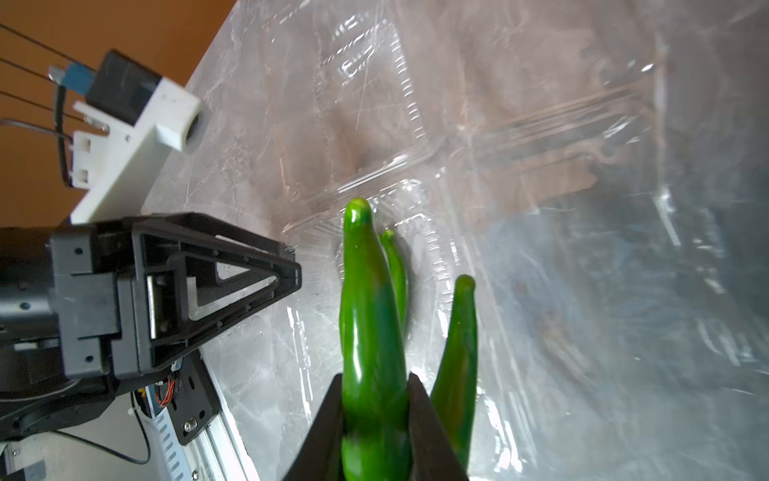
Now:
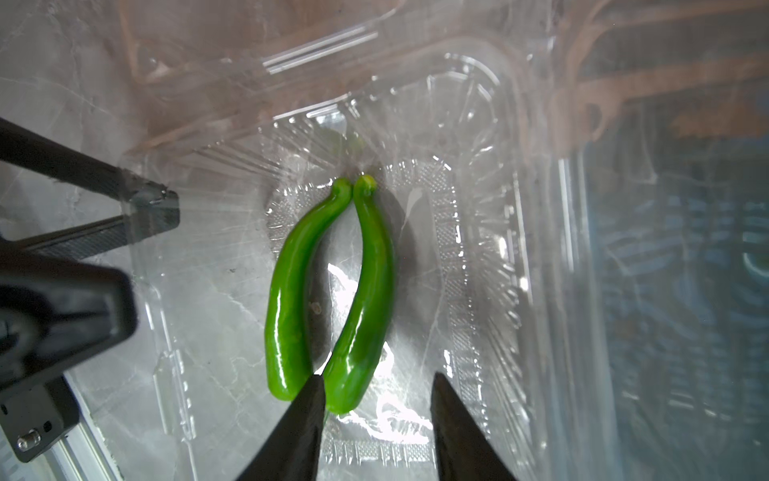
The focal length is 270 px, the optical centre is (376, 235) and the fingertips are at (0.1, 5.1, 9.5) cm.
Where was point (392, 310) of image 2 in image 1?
[410, 305]
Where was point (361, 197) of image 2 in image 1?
[386, 241]
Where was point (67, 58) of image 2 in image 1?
[229, 190]
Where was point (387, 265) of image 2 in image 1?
[402, 275]
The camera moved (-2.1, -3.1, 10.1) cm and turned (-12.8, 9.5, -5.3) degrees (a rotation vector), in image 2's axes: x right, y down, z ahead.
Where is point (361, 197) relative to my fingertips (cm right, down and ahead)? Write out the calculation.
In image 1: (386, 241)
Lens distortion: small, but non-square pixels can throw off triangulation
Estimated depth ~ 12.4 cm
Right of the camera = (x - centre x) * depth / focal length = (361 - 376) * 12.4 / 270 = -0.7 cm
Down from the camera = (y - centre y) * depth / focal length = (197 - 235) * 12.4 / 270 = -1.7 cm
Offset = (right, down, depth) - fingertips = (-0.7, -1.7, 12.4) - (0.1, 5.1, 9.5) = (-0.8, -6.8, 2.9) cm
Would closing now pinch that exact spot? no
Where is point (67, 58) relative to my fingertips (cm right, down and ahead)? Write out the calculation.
In image 1: (229, 190)
Lens distortion: small
Corrected for the turn = (229, 190) rotated by (12.8, -9.5, 5.3) degrees = (159, 96)
Shift in x = 159 - 67 = 92 px
Pixels from centre = 159 - 376 = -217 px
Depth = (focal length * move right - pixels from centre * move ahead) / shift = (270 * (-2.1) - (-217) * 10.1) / 92 = (-567 - (-2191.7)) / 92 = 1624.7 / 92 = 17.7 cm
Right of the camera ~ -20.4 cm
Down from the camera ~ -10.9 cm
Offset = (right, down, depth) - fingertips = (-20.4, -10.9, 17.7) - (0.1, 5.1, 9.5) = (-20.5, -16.0, 8.2) cm
Would closing now pinch that exact spot? no
